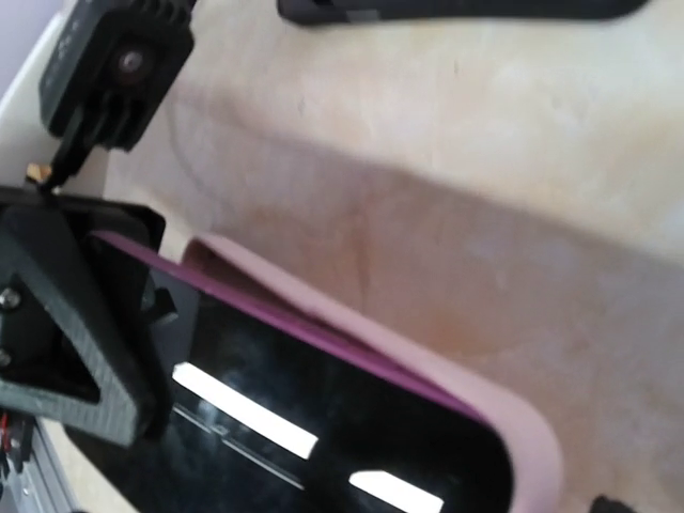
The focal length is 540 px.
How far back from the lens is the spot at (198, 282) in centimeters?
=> 12.7
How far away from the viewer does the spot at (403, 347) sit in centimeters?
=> 10.1
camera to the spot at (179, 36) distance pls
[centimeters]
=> 15.9
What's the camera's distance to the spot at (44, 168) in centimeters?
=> 18.3
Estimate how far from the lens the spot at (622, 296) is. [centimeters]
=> 11.8
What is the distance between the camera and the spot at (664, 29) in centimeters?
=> 11.4
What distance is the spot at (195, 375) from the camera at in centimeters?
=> 12.3
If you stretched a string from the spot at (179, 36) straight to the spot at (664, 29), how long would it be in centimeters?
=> 13.7
